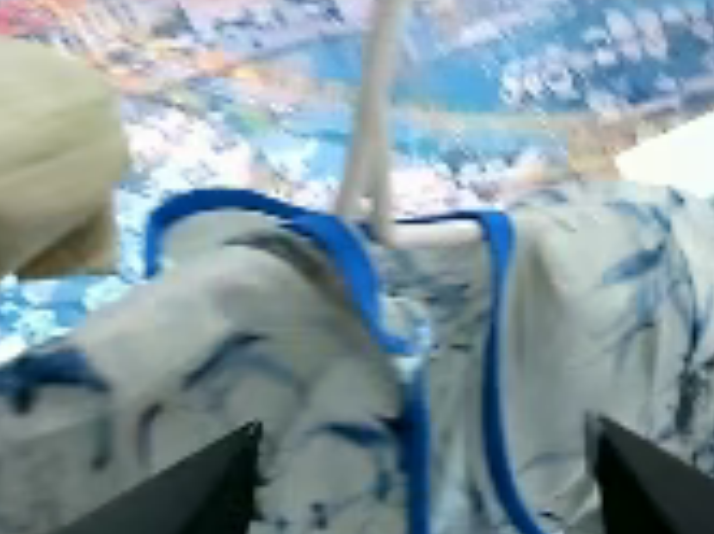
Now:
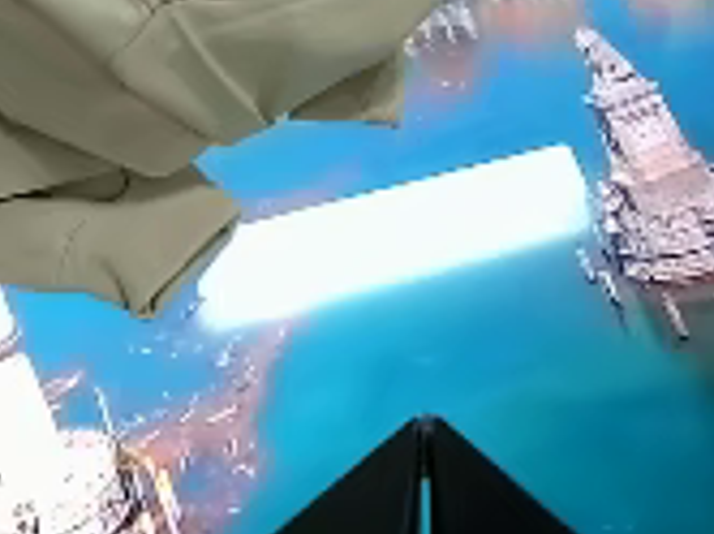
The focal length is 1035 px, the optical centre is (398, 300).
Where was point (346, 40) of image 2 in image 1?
[51, 207]
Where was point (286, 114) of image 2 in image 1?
[9, 277]
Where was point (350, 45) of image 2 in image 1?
[56, 210]
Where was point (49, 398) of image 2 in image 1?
out of view
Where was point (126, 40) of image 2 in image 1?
out of view
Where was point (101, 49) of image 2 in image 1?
out of view
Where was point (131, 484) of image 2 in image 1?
out of view
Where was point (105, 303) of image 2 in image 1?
out of view
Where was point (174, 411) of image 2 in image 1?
out of view
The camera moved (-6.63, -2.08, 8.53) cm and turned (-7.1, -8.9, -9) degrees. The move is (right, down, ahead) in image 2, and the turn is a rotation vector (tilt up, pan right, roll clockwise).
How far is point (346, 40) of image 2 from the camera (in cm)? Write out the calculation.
Match in image 1: (51, 207)
Lens distortion: small
Corrected for the turn = (51, 207) rotated by (7.1, 8.9, 9) degrees = (245, 42)
Shift in x = 245 - 346 = -101 px
Pixels from centre = 245 - 398 = -153 px
Depth = (focal length * move right - pixels from centre * move ahead) / shift = (1035 * (-6.63) - (-153) * 8.53) / (-101) = (-6862.05 - (-1305.09)) / (-101) = -5556.96 / (-101) = 55.0 cm
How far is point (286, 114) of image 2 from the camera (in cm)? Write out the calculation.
Match in image 1: (9, 277)
Lens distortion: small
Corrected for the turn = (9, 277) rotated by (7.1, 8.9, 9) degrees = (197, 105)
Shift in x = 197 - 286 = -89 px
Pixels from centre = 197 - 398 = -201 px
Depth = (focal length * move right - pixels from centre * move ahead) / shift = (1035 * (-6.63) - (-201) * 8.53) / (-89) = (-6862.05 - (-1714.53)) / (-89) = -5147.52 / (-89) = 57.8 cm
